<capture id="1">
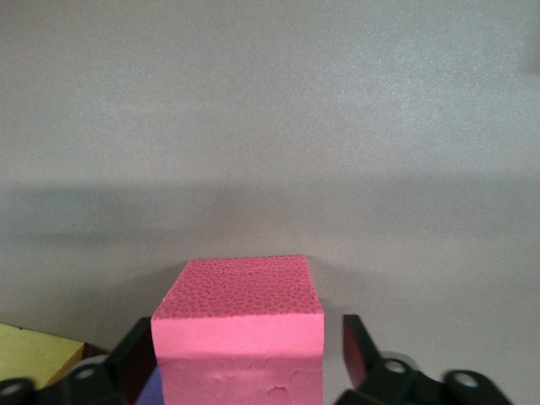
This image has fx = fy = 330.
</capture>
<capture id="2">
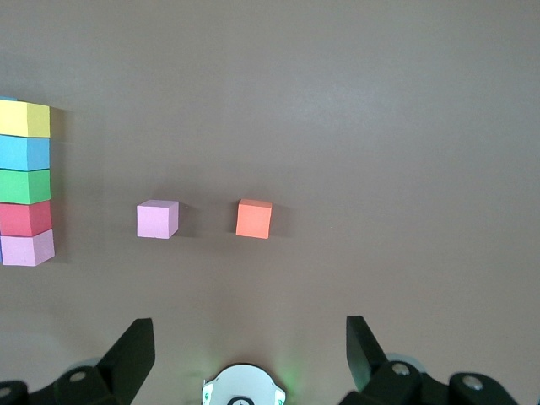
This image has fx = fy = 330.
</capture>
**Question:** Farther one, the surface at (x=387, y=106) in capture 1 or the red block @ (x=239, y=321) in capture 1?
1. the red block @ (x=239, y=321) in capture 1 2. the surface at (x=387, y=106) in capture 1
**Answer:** 2

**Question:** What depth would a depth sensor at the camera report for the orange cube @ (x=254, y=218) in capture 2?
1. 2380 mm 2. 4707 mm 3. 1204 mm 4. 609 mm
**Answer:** 4

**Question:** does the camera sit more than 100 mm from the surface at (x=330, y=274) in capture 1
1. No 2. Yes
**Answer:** 2

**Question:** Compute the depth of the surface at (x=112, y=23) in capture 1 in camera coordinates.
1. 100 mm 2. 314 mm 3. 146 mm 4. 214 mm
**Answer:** 3

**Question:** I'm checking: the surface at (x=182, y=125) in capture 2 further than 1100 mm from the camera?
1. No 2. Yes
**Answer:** 1

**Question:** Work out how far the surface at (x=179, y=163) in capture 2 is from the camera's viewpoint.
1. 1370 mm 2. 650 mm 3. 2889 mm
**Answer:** 2

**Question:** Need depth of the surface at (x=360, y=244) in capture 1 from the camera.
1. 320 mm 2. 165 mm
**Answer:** 2

